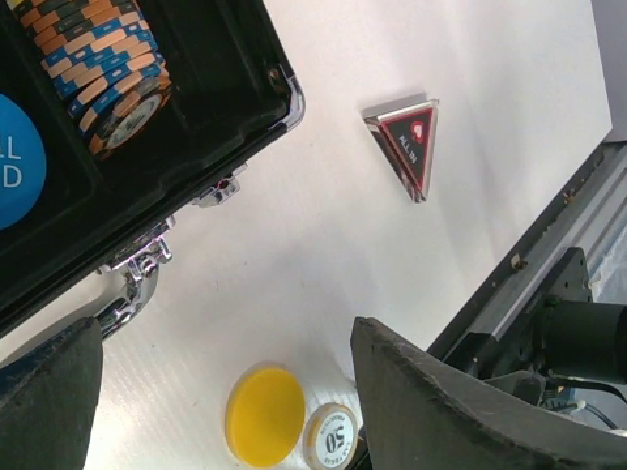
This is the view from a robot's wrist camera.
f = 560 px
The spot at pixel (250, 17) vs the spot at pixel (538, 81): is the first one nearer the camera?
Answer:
Yes
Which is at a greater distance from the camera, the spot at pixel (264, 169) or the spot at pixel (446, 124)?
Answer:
The more distant is the spot at pixel (446, 124).
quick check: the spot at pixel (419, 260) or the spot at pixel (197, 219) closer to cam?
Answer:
Closer: the spot at pixel (197, 219)
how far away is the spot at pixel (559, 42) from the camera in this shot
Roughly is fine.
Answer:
The depth is 550 mm.
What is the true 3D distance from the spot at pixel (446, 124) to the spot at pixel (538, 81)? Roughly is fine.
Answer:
Close to 160 mm.
